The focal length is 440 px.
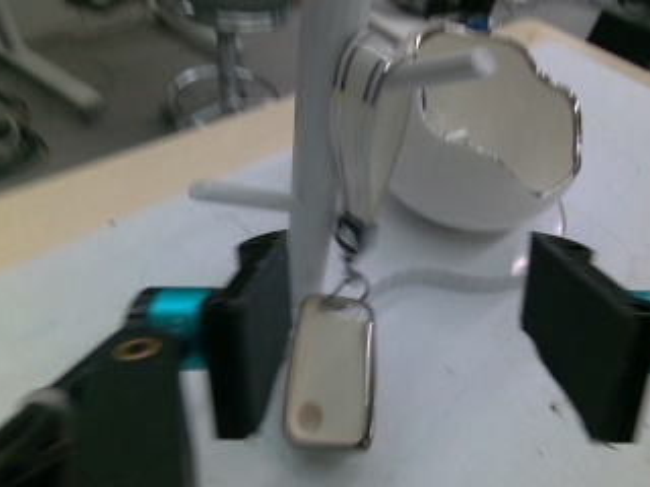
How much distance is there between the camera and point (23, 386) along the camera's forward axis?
0.203 metres

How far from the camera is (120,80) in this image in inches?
61.98

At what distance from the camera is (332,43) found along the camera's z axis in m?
0.133

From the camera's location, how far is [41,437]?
6.2 centimetres

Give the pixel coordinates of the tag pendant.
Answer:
(332, 384)

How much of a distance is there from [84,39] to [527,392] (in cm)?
199.8

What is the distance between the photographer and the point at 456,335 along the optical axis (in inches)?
9.57

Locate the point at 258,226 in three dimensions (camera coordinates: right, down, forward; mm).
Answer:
(-40, -11, 275)

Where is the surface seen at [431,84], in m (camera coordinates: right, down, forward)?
(0.029, -0.043, 0.116)

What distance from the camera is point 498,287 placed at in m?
0.266

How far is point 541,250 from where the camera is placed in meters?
0.097

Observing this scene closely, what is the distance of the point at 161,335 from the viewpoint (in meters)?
0.073

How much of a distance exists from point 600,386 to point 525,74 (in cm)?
26.1

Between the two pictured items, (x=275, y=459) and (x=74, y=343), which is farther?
(x=74, y=343)

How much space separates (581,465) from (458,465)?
6.3cm

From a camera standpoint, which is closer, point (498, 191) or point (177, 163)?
point (498, 191)

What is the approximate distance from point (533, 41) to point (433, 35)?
470 mm
